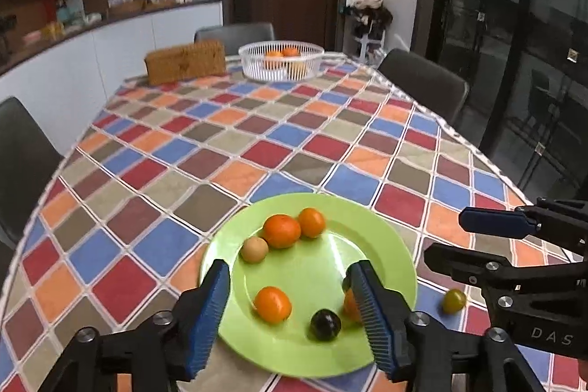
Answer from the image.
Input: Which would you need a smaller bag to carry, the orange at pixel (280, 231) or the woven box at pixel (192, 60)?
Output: the orange
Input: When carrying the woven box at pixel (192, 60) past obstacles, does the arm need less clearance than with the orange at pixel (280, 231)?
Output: no
